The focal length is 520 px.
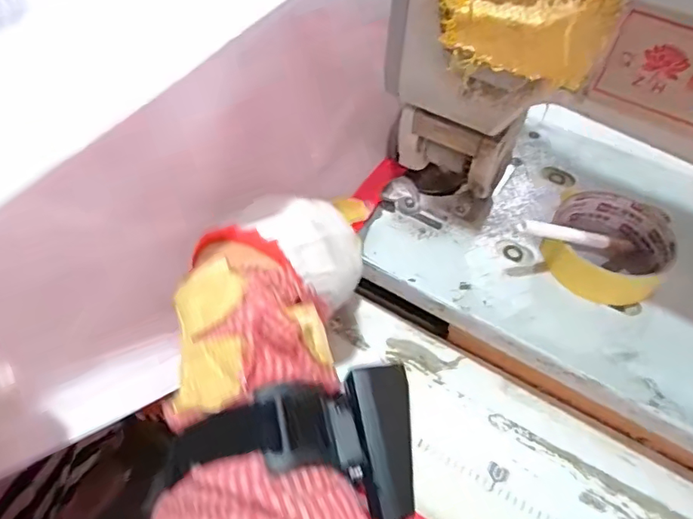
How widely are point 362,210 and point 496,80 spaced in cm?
14.0

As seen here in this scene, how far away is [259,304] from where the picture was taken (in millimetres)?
216

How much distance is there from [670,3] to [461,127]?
132 mm

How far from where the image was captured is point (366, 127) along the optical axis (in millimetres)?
429

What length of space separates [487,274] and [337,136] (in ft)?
0.535

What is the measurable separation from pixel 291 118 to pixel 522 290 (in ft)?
0.697

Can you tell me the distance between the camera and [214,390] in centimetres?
21.1

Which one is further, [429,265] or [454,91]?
[429,265]

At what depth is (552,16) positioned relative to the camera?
247 mm

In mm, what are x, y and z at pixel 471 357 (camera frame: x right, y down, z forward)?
(92, 72, 381)

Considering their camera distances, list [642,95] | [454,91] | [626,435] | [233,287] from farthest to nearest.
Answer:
[626,435] > [454,91] > [642,95] > [233,287]

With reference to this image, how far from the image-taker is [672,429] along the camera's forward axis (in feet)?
0.997

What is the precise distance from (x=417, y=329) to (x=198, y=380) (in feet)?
0.689

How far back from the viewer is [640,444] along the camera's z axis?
0.346 metres

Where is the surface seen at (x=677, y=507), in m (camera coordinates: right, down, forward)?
(0.205, 0.154, 0.322)

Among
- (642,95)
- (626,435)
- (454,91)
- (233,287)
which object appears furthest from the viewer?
(626,435)

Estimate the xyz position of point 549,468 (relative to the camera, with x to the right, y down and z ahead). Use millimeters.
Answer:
(131, 134, 334)

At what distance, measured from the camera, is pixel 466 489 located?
322 millimetres

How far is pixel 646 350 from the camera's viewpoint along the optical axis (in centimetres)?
33.0

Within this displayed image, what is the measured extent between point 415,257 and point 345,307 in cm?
7.2

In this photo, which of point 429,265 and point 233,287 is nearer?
point 233,287

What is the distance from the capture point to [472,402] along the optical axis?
1.174 feet
